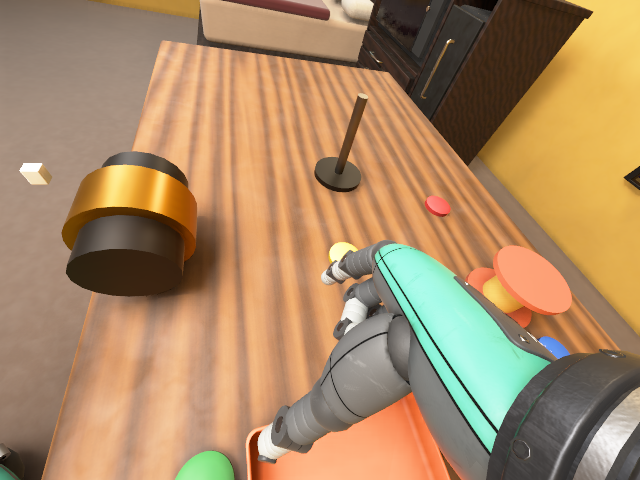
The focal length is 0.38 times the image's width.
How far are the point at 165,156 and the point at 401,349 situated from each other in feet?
1.592

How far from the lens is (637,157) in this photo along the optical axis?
1.439 m

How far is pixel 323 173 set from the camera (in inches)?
18.90

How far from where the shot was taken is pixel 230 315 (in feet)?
0.998

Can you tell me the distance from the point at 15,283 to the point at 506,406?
1532 millimetres

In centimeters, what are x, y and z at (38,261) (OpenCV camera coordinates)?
(-114.5, 8.7, 106.0)

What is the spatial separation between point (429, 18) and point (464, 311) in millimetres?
2107

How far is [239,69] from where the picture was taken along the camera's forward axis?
2.240 feet

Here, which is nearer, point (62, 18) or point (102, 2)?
point (62, 18)

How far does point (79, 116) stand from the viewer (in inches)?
63.73

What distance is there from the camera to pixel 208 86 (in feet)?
1.968

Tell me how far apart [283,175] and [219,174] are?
108 mm

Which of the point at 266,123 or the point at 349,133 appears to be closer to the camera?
the point at 349,133

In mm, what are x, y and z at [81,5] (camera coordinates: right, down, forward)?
(-2351, -2311, 2569)

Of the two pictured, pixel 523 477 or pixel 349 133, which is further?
pixel 349 133

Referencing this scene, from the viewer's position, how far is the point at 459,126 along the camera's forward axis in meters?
1.657

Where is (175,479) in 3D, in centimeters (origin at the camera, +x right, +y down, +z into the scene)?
(-11.7, 19.3, 21.0)

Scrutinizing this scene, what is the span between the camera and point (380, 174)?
53.2cm

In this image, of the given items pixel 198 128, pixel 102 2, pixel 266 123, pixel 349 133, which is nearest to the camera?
pixel 349 133

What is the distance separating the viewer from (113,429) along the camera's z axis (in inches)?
8.92

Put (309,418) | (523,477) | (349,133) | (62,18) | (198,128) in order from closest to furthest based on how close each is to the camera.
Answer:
(523,477) → (309,418) → (349,133) → (198,128) → (62,18)

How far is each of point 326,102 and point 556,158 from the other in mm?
1980

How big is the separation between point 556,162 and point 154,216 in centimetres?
242.5
